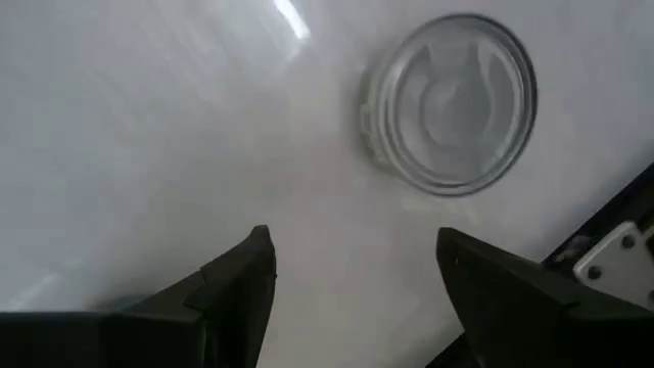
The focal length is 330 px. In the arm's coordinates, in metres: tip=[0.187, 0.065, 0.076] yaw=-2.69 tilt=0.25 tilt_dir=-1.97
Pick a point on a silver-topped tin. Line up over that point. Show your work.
Silver-topped tin: at (449, 102)
Spot straight below the gripper: (322, 188)
Error right in the image ≈ 0.060 m
Error up in the image ≈ 0.049 m
Image right, in the arm's axes = (cos(yaw), sin(yaw)) = (cos(-2.69), sin(-2.69)) = (-0.900, -0.436)
Image up, in the arm's axes = (-sin(yaw), cos(yaw)) = (0.436, -0.900)
Move = error right × image right + error up × image up = 0.060 × (-0.900, -0.436) + 0.049 × (0.436, -0.900) = (-0.033, -0.070) m
Goal = tip + move = (0.187, 0.065) + (-0.033, -0.070) = (0.154, -0.005) m
Distance to move = √((-0.033)² + (-0.070)²) = 0.077 m
Lined up before the move (within 0.02 m)? 0.077 ≥ 0.02, so no
